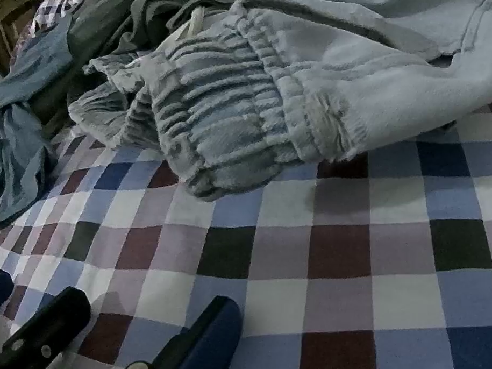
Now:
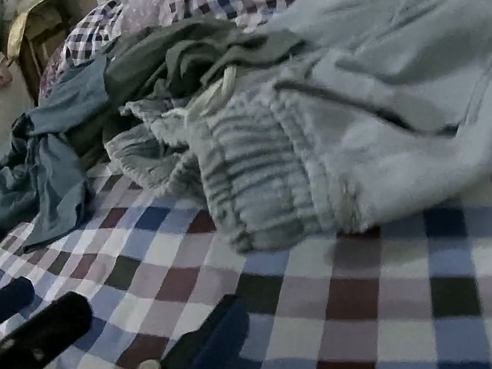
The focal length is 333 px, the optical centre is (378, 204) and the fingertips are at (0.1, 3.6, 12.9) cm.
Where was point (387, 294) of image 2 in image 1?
[380, 243]
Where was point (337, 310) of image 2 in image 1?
[322, 265]
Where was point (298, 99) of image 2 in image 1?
[271, 16]
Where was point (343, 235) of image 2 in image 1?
[325, 171]
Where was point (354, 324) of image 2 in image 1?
[343, 282]
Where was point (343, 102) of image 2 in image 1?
[324, 21]
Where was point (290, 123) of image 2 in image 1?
[260, 41]
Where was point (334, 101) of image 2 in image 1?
[312, 20]
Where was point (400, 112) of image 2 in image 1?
[389, 35]
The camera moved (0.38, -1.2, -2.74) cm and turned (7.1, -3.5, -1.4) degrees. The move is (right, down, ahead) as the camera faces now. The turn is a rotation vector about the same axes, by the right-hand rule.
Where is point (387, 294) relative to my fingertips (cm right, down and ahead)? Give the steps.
Match in image 1: (380, 243)
Lens distortion: small
Corrected for the turn = (380, 243) rotated by (-7.1, 3.5, 1.4) degrees = (399, 286)
Shift in x = 399 − 387 = 12 px
Pixels from centre = 399 − 378 = 21 px
Depth = (focal length × move right − pixels from centre × move ahead) / shift = (333 × 0.38 − 21 × (-2.74)) / 12 = (126.54 − (-57.54)) / 12 = 184.08 / 12 = 15.3 cm
Right of the camera ≈ 0.4 cm
Down from the camera ≈ 4.3 cm
Offset = (right, down, depth) − fingertips = (0.4, 4.3, 15.3) − (0.1, 3.6, 12.9) = (0.3, 0.7, 2.4) cm
Is that point where the fingertips would close? no
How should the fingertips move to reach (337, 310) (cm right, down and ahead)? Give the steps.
Match in image 1: (322, 265)
Lens distortion: small
Corrected for the turn = (322, 265) rotated by (-7.1, 3.5, 1.4) degrees = (339, 307)
Shift in y = 307 − 310 = -3 px, too small to triangulate
Depth by eye ≈ 15.3 cm
Right of the camera ≈ -2.0 cm
Down from the camera ≈ 5.1 cm
Offset = (right, down, depth) − fingertips = (-2.0, 5.1, 15.3) − (0.1, 3.6, 12.9) = (-2.1, 1.5, 2.4) cm
Is that point where the fingertips would close? no
